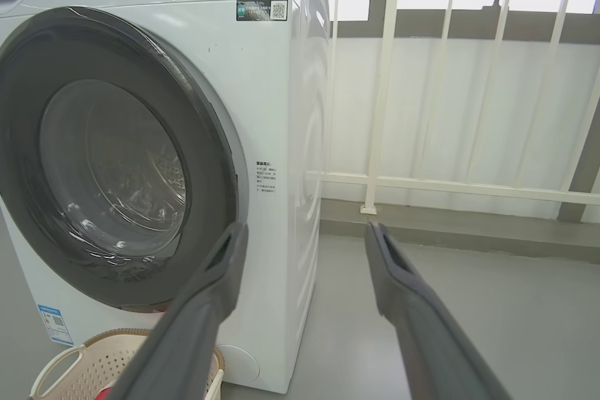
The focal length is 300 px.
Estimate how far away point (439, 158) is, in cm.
123.1
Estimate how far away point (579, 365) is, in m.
0.644
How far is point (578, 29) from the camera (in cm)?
97.8
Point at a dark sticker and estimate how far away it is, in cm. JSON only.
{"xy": [261, 8], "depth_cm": 36.5}
